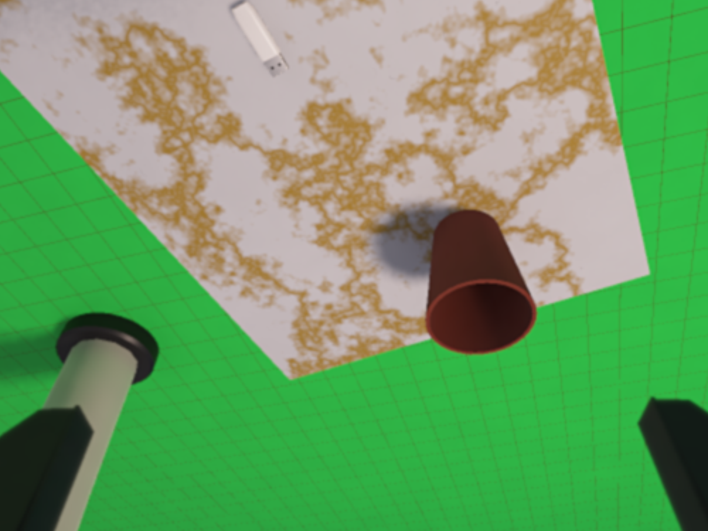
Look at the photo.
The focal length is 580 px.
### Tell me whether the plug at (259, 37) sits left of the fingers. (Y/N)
Y

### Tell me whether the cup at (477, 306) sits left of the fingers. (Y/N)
N

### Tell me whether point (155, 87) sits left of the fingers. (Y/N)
Y

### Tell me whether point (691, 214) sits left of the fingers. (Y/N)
N

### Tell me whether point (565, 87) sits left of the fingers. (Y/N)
N

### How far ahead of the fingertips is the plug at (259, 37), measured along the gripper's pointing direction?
0.301 meters

